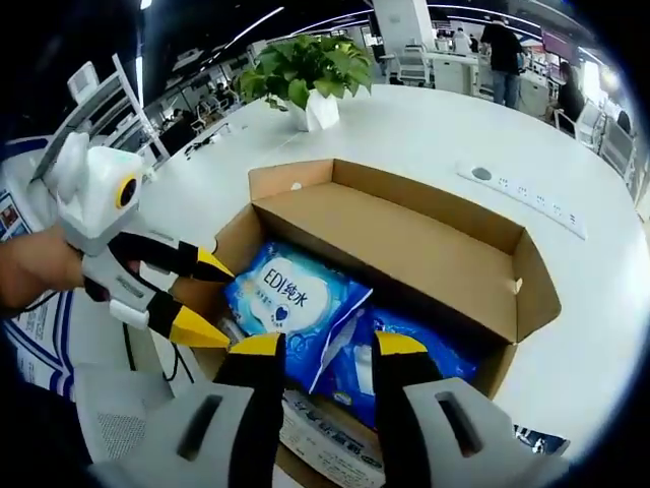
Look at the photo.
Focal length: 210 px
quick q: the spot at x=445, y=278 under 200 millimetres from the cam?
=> yes
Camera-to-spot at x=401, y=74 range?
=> about 2237 millimetres
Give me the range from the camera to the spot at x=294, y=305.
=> about 195 millimetres
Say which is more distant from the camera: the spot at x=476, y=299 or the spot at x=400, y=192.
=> the spot at x=400, y=192
